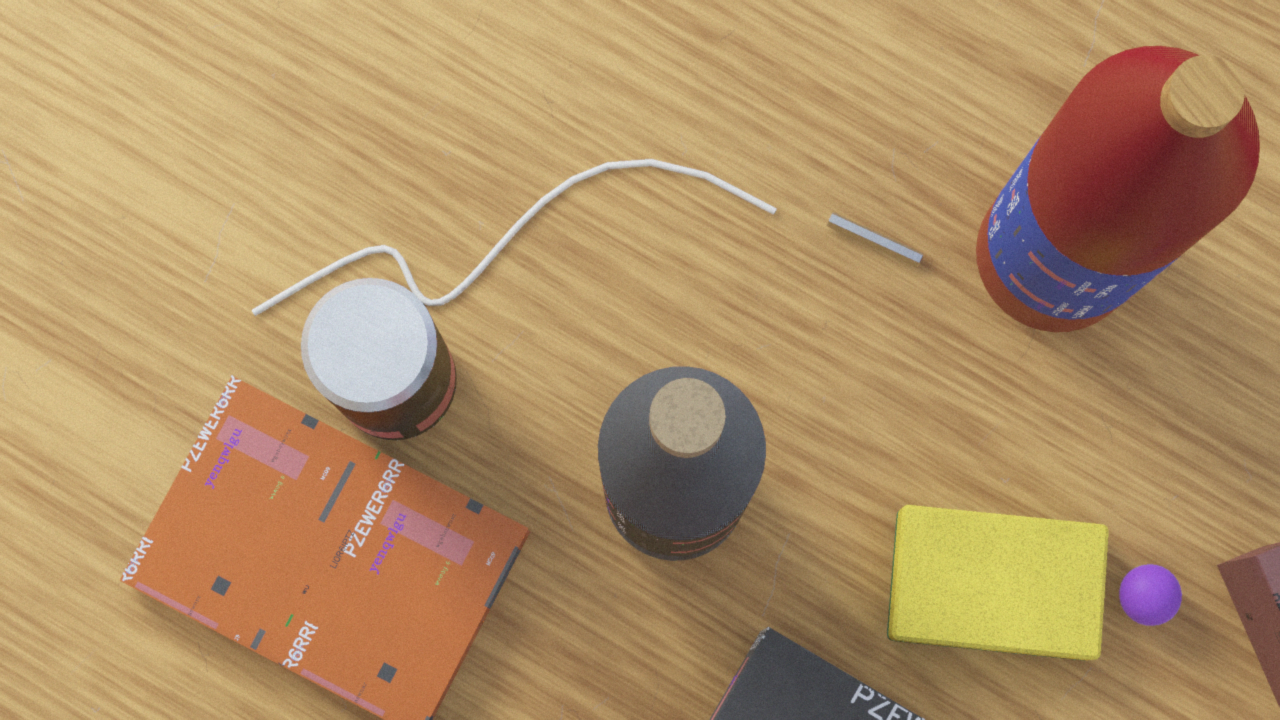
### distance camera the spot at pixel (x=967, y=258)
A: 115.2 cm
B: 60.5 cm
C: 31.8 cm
A: 115.2 cm

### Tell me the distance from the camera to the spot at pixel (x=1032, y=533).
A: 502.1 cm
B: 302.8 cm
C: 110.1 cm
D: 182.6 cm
C: 110.1 cm

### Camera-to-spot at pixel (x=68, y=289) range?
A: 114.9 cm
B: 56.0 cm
A: 114.9 cm

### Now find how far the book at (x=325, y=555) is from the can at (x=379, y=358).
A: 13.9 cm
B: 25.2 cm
A: 13.9 cm

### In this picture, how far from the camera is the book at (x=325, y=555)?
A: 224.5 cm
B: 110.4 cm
B: 110.4 cm

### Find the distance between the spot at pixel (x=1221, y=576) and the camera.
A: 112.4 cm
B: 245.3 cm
A: 112.4 cm

